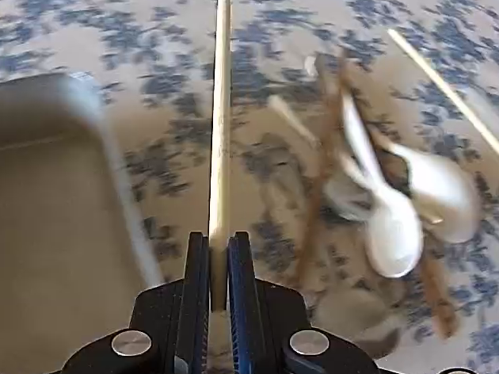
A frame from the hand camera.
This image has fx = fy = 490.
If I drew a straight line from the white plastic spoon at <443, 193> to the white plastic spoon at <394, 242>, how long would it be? 2.0 in
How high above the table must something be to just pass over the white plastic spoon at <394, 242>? 1.2 in
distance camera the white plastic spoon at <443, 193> 10.9 in
